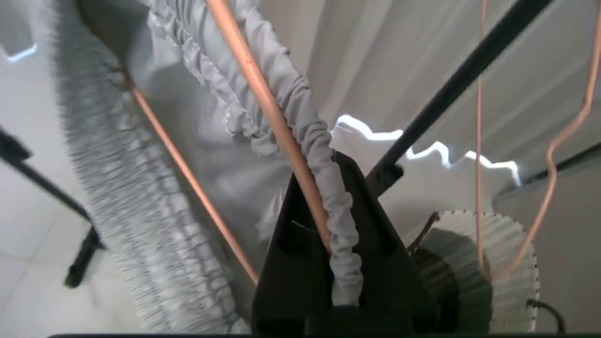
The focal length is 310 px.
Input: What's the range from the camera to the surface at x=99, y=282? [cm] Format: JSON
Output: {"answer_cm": 97.6}
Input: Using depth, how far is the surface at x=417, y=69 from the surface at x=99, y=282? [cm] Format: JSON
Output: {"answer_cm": 129.0}
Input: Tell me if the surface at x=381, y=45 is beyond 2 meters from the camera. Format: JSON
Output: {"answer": false}
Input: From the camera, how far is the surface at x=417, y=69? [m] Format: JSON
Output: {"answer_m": 1.067}
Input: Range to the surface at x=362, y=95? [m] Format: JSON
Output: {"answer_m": 1.217}
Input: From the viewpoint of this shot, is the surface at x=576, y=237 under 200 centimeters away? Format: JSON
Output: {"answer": true}
